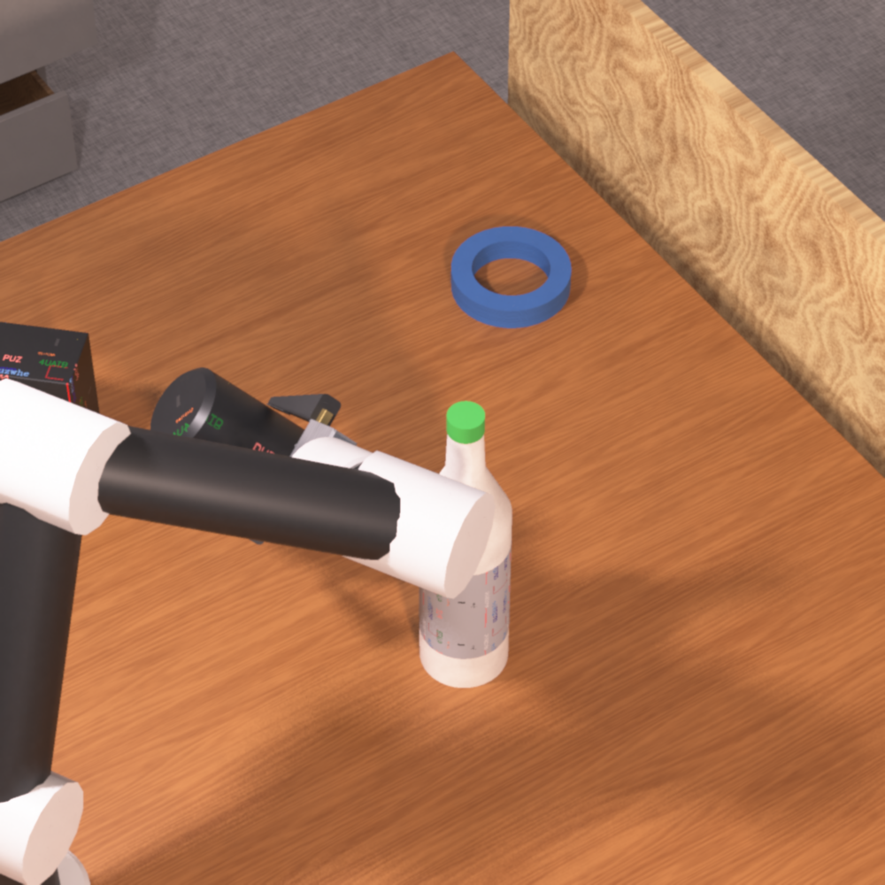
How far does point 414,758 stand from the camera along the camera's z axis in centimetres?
227.6

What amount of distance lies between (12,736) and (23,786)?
0.153 ft

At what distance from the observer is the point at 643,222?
2.850 metres

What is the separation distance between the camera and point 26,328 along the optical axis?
2385mm

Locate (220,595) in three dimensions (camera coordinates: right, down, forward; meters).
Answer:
(-0.194, 0.133, 2.393)

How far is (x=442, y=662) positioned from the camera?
2.307 metres

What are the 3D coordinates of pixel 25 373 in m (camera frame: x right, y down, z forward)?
(-0.358, -0.059, 2.349)

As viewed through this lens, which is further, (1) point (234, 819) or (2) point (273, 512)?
(1) point (234, 819)

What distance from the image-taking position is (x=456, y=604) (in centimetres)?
224.1

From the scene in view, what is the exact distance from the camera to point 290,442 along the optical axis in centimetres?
225.0

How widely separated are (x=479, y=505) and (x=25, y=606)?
0.337 meters

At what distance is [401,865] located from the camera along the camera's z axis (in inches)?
86.82

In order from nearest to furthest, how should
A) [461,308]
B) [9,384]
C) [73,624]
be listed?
[9,384] < [73,624] < [461,308]

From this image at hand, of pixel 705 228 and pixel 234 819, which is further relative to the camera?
pixel 705 228

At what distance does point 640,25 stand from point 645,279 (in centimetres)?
25.3

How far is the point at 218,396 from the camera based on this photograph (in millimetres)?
2204

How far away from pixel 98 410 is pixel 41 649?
0.523 metres

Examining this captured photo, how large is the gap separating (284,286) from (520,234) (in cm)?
23.5

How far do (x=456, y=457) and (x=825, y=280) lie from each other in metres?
0.587

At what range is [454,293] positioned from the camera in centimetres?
263.1

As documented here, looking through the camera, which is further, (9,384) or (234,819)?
(234,819)

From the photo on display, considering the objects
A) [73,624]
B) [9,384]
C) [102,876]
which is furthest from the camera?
[73,624]

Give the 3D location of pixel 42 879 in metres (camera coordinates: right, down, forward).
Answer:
(-0.301, 0.328, 2.058)
